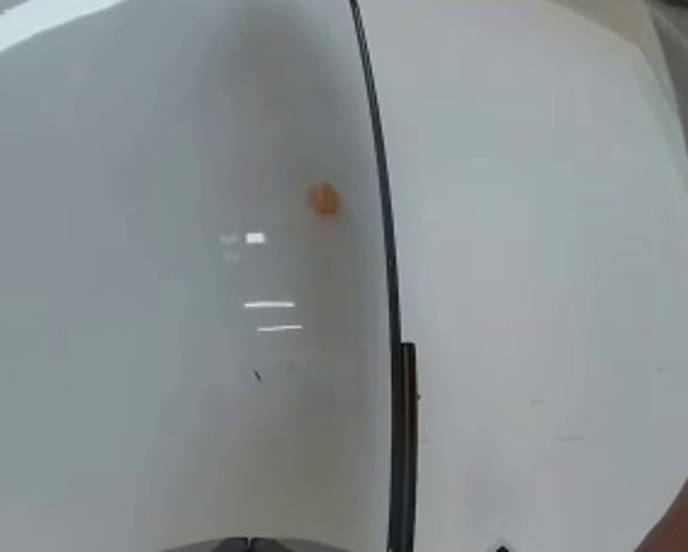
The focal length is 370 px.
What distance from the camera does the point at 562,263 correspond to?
725mm

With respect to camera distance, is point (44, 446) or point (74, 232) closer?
point (44, 446)

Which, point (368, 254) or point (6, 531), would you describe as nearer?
point (6, 531)

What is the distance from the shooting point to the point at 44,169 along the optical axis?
0.174 meters

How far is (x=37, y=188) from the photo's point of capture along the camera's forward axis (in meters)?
0.168

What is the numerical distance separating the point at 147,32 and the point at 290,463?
1.229ft

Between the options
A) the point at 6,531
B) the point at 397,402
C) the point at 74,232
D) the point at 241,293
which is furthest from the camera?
the point at 397,402

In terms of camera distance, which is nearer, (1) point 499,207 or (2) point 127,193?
(2) point 127,193

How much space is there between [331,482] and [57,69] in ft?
1.297

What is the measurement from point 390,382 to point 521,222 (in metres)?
0.484

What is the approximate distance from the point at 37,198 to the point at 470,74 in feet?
2.854

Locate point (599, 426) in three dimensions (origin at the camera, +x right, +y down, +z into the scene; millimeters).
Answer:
(527, 272, 651)

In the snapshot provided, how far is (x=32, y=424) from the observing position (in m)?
0.134

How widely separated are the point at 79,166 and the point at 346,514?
0.365 m

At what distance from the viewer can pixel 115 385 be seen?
177 millimetres

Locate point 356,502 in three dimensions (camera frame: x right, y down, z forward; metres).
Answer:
(0.020, 0.222, 0.323)

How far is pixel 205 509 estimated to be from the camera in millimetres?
198

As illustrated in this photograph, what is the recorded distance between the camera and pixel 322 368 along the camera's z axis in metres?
0.323

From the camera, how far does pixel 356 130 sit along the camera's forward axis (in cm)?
48.1

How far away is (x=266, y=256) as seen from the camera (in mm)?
299

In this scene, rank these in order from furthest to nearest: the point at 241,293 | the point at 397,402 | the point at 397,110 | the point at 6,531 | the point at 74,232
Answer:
the point at 397,110 → the point at 397,402 → the point at 241,293 → the point at 74,232 → the point at 6,531

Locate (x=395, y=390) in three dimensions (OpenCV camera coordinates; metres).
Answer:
(0.061, 0.127, 0.406)

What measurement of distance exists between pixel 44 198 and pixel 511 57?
3.490 feet
